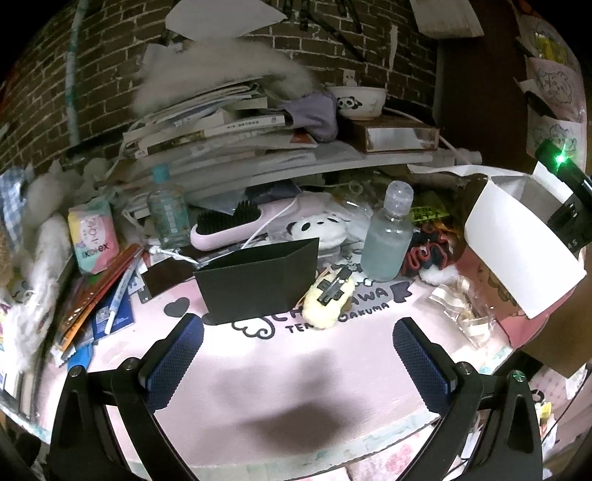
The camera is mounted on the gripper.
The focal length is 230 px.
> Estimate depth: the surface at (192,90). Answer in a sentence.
It's 0.292 metres away.
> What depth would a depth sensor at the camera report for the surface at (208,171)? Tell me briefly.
0.284 metres or so.
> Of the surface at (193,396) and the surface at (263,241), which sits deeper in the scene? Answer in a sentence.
The more distant is the surface at (263,241).
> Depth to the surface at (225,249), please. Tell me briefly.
Estimated at 0.274 metres.
